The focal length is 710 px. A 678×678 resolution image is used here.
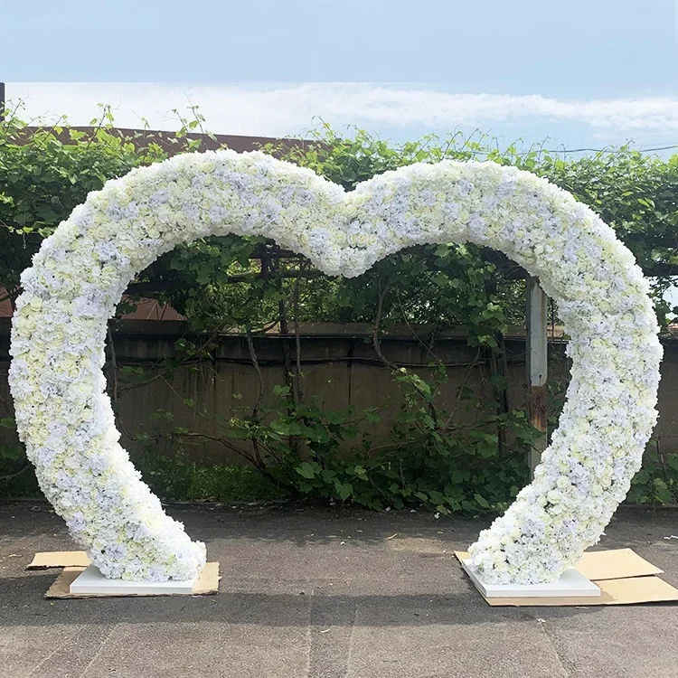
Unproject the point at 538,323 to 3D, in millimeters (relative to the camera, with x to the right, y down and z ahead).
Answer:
(1534, -122, 5449)

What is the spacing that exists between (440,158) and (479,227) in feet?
5.69

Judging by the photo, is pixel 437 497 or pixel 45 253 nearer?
pixel 45 253

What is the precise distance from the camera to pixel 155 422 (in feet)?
20.7

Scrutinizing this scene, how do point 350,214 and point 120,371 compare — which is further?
point 120,371

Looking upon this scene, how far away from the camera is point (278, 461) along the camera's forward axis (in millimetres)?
6027

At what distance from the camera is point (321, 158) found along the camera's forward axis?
5.77m

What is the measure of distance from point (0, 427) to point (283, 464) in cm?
249

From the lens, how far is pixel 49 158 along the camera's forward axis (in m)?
5.05

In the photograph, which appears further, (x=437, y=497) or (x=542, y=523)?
(x=437, y=497)

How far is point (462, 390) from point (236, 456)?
2.07 m

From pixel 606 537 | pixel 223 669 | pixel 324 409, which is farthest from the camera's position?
pixel 324 409

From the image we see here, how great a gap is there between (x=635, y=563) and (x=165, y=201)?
3499 mm

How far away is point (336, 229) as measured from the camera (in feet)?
12.3

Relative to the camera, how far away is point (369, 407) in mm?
6207

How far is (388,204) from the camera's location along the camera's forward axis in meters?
3.78

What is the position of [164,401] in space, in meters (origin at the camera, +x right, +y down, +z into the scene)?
(-1.56, 0.56, 6.30)

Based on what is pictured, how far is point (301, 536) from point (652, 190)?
3.73m

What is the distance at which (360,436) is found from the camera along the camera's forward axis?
620cm

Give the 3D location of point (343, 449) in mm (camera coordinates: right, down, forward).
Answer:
(36, 973, 6219)

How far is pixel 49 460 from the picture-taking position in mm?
3758

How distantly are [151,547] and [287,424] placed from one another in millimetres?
1922

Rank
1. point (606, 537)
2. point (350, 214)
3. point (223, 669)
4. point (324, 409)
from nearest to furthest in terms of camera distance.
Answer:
point (223, 669) → point (350, 214) → point (606, 537) → point (324, 409)
